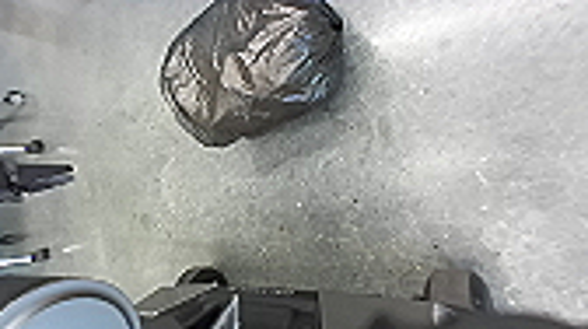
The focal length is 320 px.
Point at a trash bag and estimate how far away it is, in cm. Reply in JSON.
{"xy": [253, 68], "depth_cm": 49.9}
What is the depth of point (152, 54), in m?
0.983
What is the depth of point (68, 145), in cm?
132.6
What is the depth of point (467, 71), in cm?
51.6
